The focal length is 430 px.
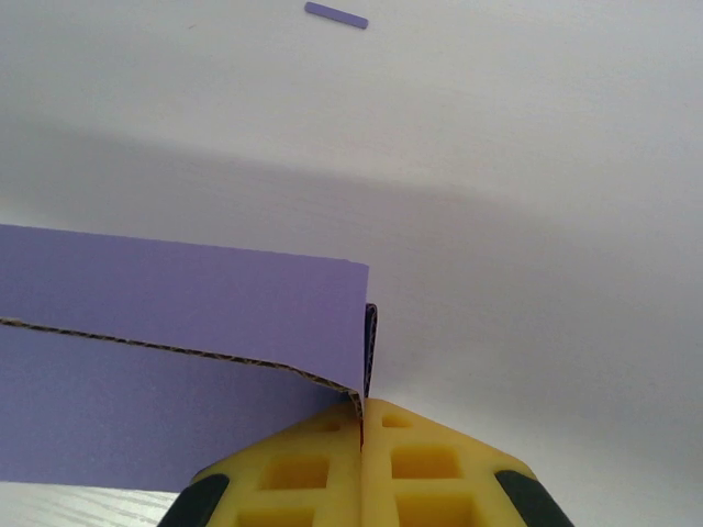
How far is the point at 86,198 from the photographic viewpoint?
0.680 feet

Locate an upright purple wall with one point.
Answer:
(188, 290)

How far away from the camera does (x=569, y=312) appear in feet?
0.65

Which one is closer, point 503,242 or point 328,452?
point 328,452

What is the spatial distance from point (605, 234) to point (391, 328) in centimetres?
11.5

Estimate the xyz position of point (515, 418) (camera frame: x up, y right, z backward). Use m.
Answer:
(-0.069, 0.072, -0.189)

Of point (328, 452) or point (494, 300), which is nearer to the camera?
point (328, 452)

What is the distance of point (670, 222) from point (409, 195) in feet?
0.42

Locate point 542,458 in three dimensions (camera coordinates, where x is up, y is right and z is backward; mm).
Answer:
(-85, 82, -185)

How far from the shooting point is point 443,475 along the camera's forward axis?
2.86 inches

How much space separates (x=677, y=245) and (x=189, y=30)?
27.2 centimetres

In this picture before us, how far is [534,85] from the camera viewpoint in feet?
0.73

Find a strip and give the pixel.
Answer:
[335, 17]

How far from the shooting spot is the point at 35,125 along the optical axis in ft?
0.70

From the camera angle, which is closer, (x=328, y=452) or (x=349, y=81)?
(x=328, y=452)

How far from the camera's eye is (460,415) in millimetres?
189

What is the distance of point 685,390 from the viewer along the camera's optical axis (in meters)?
0.19

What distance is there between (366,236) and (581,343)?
0.364 feet

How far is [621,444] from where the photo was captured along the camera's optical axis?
0.613ft
